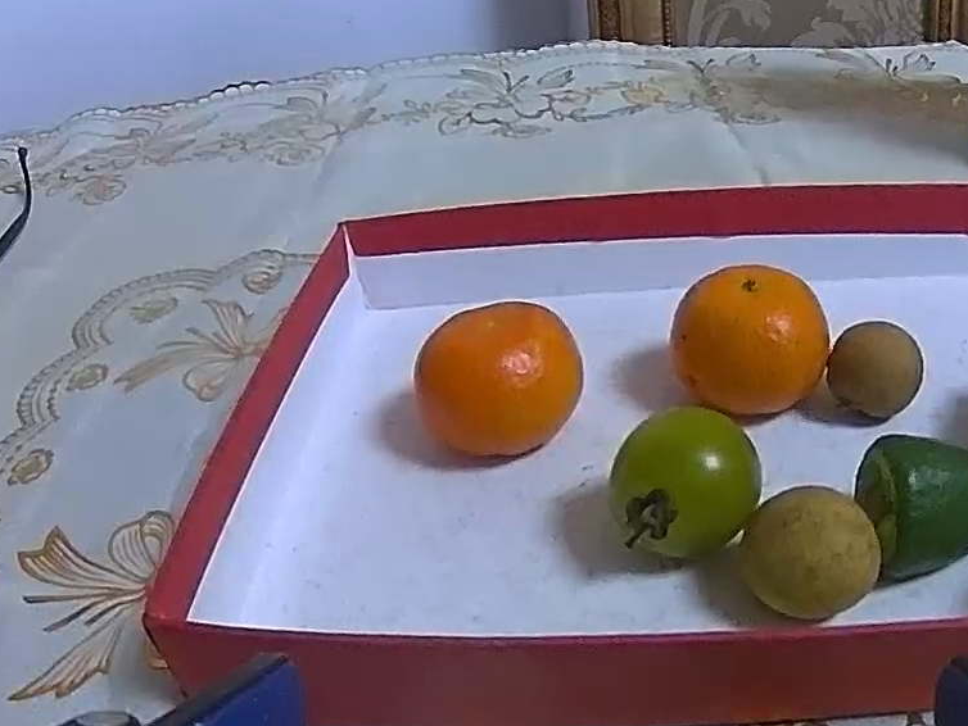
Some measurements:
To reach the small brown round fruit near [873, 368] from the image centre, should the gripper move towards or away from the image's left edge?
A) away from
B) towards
A) away from
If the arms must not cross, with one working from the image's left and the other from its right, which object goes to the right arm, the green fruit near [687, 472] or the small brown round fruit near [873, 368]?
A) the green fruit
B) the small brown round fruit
B) the small brown round fruit
